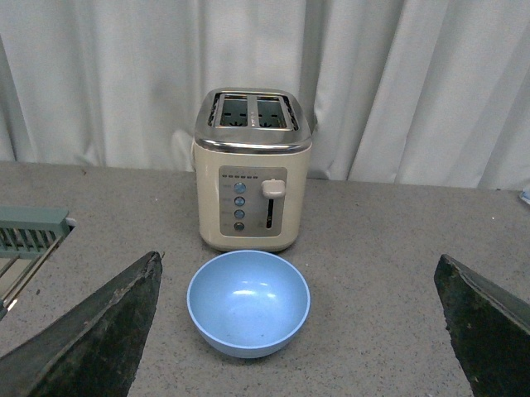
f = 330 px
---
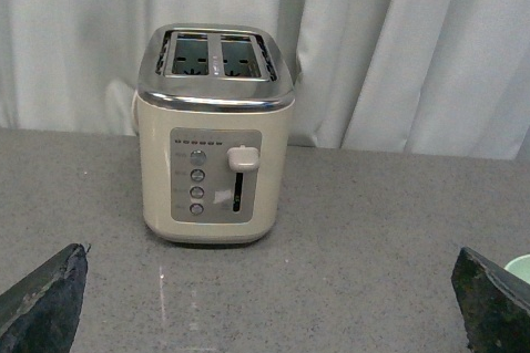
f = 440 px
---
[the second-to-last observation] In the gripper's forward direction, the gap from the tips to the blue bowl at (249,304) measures 22.0 cm.
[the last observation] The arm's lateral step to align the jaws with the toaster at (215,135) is 1.8 cm to the left.
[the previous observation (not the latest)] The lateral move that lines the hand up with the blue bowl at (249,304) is 2.9 cm to the left.
